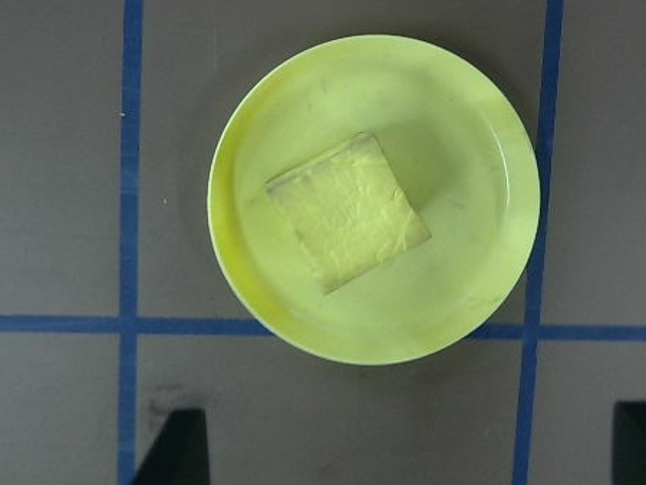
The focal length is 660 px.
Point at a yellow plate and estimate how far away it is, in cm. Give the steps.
Pixel: (452, 137)
Edge pixels: (208, 200), (539, 200)
Apparent size = 539 - 208 = 331 px
True size: about 18.6 cm
Distance from the camera = focal length * true size / apparent size = 660 * 18.6 / 331 = 37.1 cm
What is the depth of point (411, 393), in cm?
40.2
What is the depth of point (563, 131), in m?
0.394
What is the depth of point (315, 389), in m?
0.395
